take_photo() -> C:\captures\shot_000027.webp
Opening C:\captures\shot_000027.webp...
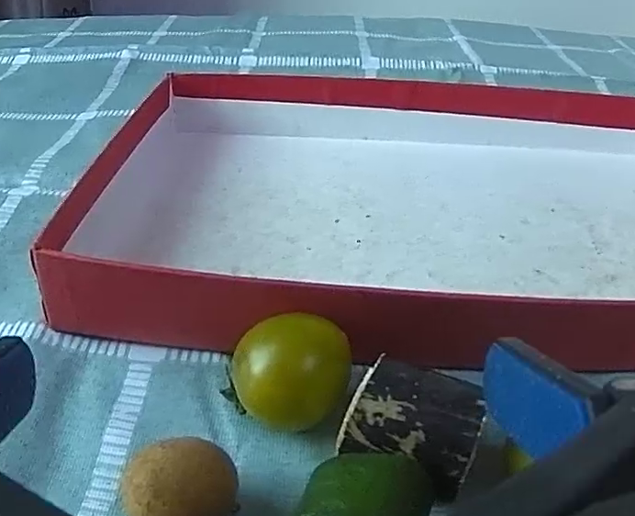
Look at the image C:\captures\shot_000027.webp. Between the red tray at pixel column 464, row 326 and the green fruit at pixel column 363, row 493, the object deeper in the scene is the red tray.
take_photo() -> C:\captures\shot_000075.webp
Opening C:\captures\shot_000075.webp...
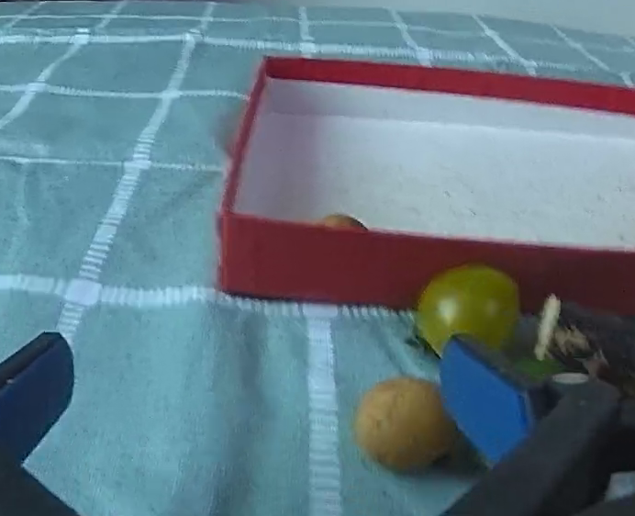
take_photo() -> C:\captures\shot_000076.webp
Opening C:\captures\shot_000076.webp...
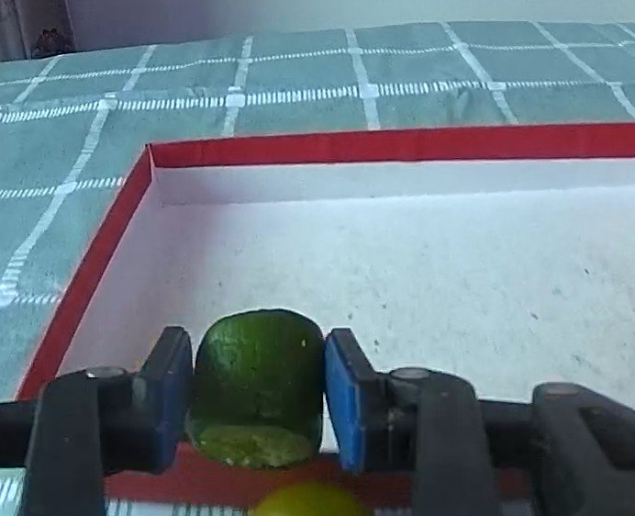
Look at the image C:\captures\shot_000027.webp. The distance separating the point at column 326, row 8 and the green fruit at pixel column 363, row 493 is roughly 113.5 cm.
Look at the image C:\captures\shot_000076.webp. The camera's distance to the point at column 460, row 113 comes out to 42.9 cm.
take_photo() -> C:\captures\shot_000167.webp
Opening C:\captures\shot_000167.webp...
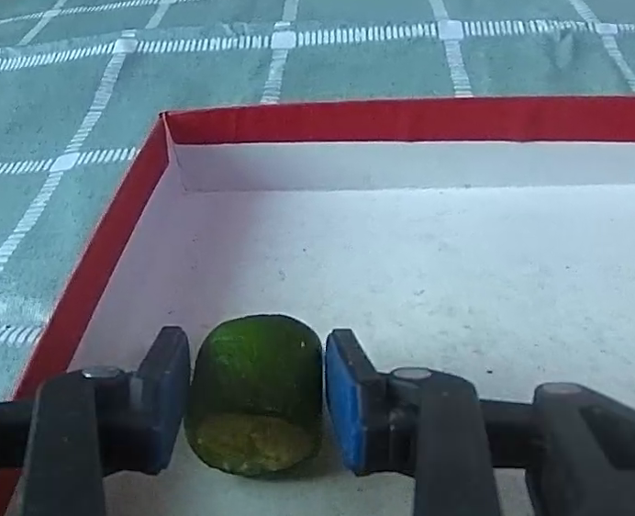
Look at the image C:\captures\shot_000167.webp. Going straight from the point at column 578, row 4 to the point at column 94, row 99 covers 29.0 cm.
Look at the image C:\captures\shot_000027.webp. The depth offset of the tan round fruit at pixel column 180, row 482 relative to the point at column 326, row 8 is -101.3 cm.
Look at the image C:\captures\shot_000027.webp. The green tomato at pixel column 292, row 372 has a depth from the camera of 18.7 cm.
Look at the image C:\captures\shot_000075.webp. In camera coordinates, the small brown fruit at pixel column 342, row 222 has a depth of 25.8 cm.
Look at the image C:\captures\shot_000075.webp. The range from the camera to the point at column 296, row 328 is 24.4 cm.
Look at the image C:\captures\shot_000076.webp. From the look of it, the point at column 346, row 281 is 28.6 cm from the camera.
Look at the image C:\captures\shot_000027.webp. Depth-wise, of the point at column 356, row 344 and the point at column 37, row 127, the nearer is the point at column 356, row 344.
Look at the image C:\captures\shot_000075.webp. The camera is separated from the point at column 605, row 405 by 9.4 cm.
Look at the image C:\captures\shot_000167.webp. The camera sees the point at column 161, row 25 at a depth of 40.5 cm.
